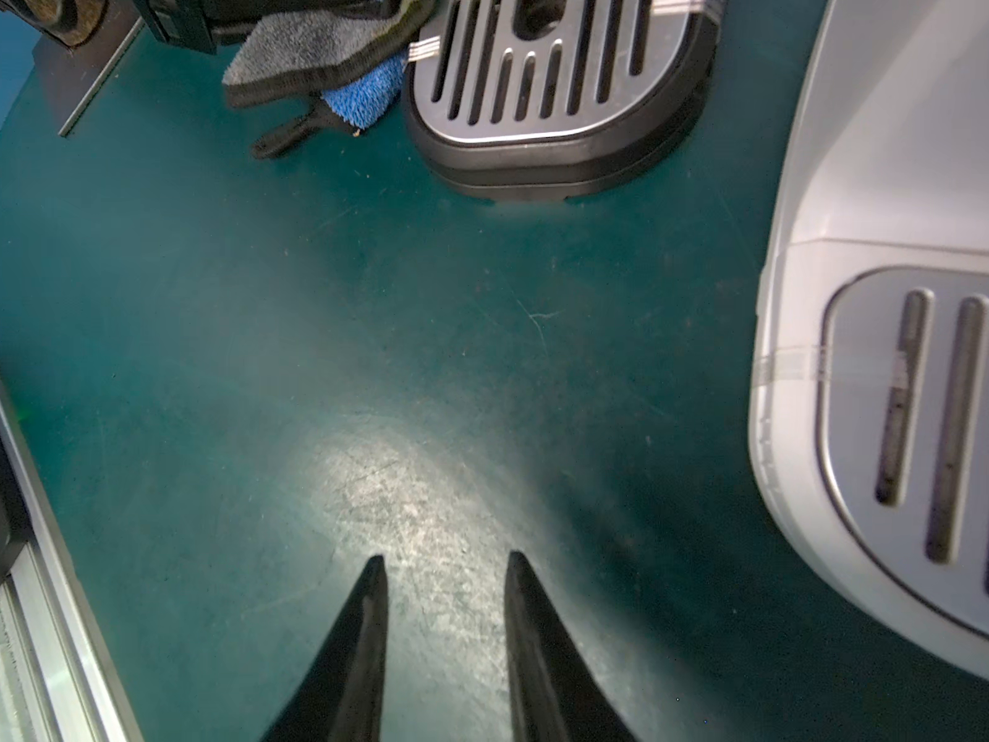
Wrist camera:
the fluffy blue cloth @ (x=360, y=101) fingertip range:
19.6 cm
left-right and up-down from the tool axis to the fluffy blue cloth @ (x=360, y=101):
left by 3.7 cm, up by 10.2 cm
